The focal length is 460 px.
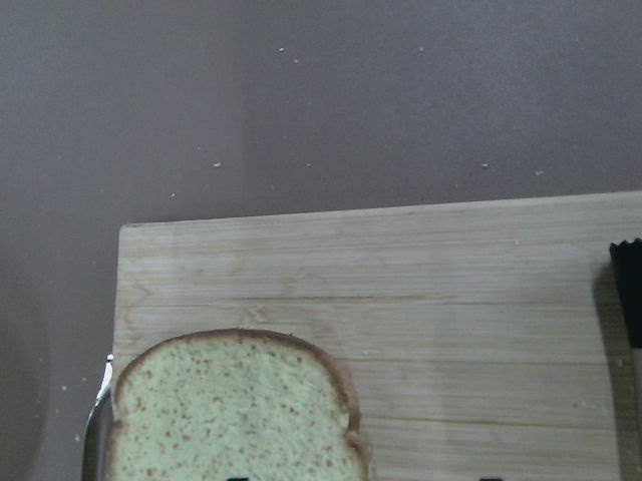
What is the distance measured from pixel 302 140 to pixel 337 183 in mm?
30

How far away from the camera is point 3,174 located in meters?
0.283

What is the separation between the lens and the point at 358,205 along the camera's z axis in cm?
22.2

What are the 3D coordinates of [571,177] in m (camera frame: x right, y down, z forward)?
(0.107, -0.026, 0.199)

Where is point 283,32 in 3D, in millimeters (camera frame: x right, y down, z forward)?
(-21, -111, 248)

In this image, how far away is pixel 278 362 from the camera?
185 mm

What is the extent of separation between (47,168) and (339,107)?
0.179m

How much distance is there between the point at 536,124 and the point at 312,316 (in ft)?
0.430

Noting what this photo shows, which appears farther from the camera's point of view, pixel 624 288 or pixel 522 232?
pixel 522 232

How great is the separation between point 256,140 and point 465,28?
0.116 metres

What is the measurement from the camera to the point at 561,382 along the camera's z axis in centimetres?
17.6

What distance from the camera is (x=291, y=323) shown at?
0.205 metres

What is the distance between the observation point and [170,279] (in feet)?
0.733

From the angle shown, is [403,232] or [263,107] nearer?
[403,232]

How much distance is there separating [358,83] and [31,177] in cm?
20.2

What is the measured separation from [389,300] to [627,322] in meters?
0.086

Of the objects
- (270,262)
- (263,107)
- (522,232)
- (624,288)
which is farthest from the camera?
(263,107)

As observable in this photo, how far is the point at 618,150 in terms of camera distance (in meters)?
0.196

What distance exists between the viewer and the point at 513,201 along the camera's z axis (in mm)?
191

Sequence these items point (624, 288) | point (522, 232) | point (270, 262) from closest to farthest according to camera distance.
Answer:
point (624, 288)
point (522, 232)
point (270, 262)

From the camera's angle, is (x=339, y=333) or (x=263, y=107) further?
(x=263, y=107)

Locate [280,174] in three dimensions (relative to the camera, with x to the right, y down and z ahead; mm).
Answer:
(-21, -33, 236)

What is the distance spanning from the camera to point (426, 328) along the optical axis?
19.1 cm
